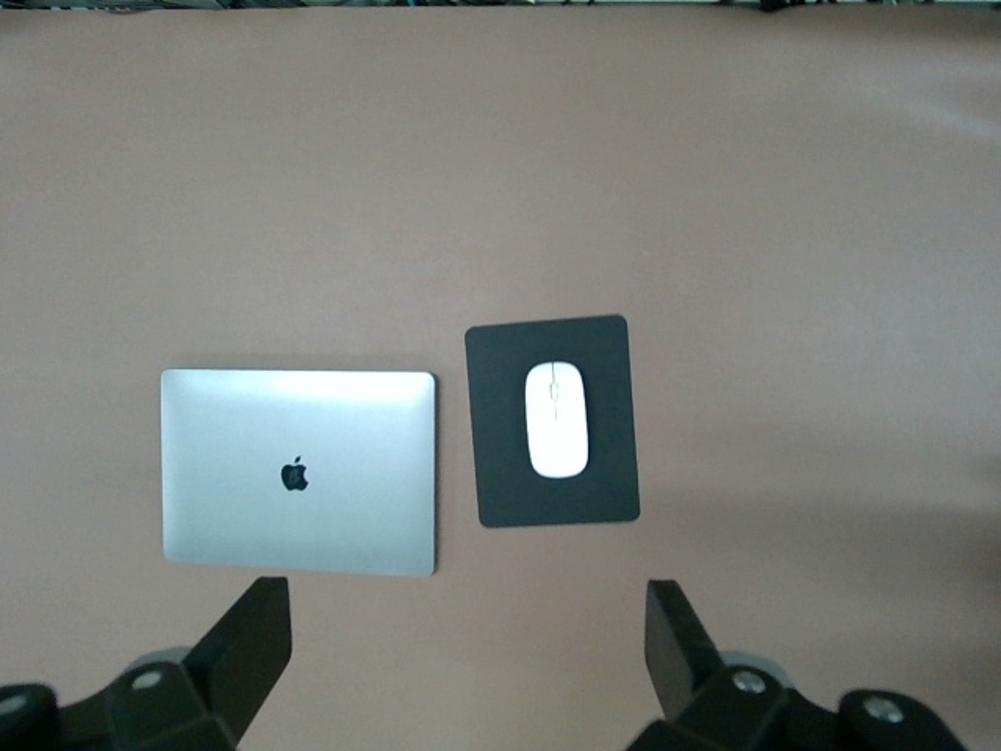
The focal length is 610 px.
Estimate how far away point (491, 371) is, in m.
0.621
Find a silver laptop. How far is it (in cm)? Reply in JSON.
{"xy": [297, 468], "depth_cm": 64.2}
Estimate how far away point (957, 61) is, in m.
0.566
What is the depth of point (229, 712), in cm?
12.1
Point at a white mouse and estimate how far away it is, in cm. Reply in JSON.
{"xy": [554, 387], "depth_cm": 59.6}
